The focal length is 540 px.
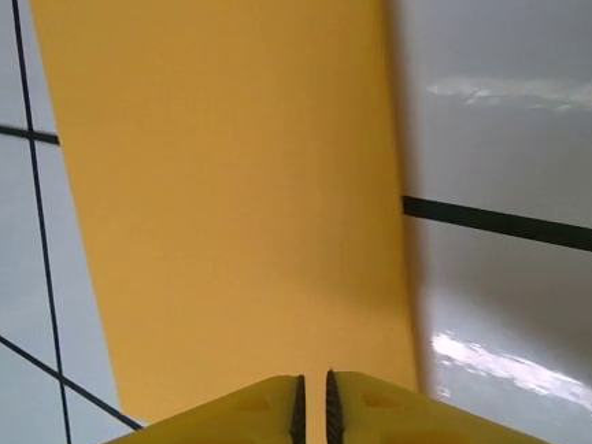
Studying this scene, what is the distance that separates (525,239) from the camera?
97mm

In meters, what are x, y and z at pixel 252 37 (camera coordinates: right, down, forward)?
(-0.010, -0.042, 0.121)

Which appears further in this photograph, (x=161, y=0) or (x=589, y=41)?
(x=161, y=0)

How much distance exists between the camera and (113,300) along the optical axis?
7.22 inches

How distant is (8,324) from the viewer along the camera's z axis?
0.805 feet

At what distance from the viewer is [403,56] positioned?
10.3 centimetres

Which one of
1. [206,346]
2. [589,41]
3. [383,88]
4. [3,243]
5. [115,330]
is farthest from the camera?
[3,243]

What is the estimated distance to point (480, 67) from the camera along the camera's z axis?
0.094 m

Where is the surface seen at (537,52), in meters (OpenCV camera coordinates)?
(0.040, -0.028, 0.088)

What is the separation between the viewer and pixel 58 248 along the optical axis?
202mm

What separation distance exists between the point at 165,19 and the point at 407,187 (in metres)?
0.076

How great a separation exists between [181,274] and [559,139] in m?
0.106

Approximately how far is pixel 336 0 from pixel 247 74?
0.092 ft

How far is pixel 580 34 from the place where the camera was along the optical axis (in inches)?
3.30

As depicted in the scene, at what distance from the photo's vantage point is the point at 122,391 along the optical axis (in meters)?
0.195

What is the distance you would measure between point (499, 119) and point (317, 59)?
0.040 meters

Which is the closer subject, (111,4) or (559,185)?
(559,185)

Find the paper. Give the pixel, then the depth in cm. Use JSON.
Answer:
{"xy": [225, 114], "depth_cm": 13.1}
